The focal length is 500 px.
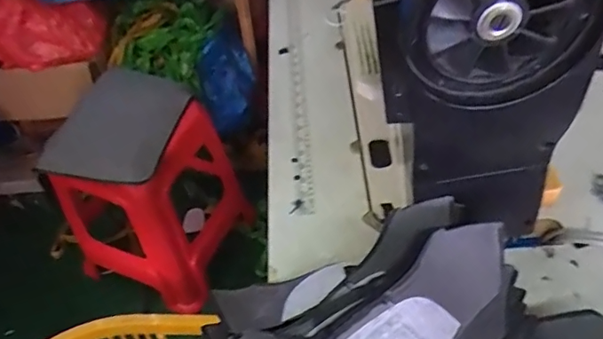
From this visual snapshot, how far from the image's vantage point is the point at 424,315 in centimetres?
43.9

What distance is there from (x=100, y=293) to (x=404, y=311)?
1435 mm

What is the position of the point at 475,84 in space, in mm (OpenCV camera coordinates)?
(110, -54, 321)

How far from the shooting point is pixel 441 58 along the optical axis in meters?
0.305

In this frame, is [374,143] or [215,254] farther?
[215,254]

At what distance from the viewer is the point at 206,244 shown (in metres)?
1.535

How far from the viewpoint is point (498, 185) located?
19.53 inches

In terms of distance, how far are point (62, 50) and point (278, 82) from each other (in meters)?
1.662

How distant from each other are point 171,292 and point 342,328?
1.203 meters

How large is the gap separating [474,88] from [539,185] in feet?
0.731

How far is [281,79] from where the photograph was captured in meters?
0.853

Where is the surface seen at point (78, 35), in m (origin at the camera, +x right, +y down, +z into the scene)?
(-0.881, -0.528, 1.992)

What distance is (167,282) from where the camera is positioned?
1.514 metres

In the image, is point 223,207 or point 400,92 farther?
point 223,207

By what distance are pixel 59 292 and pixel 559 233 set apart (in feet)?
4.944

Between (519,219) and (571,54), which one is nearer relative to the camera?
(571,54)

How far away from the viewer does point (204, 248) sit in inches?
59.62

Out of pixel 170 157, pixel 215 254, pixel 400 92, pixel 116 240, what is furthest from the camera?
pixel 116 240

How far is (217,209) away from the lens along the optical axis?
1574 millimetres

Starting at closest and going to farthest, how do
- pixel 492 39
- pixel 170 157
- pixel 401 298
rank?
pixel 492 39, pixel 401 298, pixel 170 157

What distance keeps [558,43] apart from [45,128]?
229.2 centimetres

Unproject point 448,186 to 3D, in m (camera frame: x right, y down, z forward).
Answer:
(0.143, 0.017, 0.495)

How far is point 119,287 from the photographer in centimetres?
161.8
